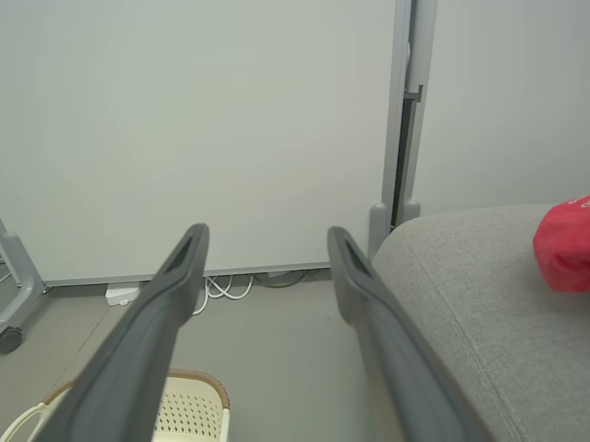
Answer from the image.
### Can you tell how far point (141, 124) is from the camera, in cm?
roughly 60.6 cm

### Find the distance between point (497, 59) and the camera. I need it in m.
roughly 0.595 m

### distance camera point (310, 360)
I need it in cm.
roughly 63.9 cm

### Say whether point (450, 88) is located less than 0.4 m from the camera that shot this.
nope

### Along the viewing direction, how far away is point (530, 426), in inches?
roughly 8.0 in

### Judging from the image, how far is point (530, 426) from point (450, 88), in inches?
roughly 23.6 in

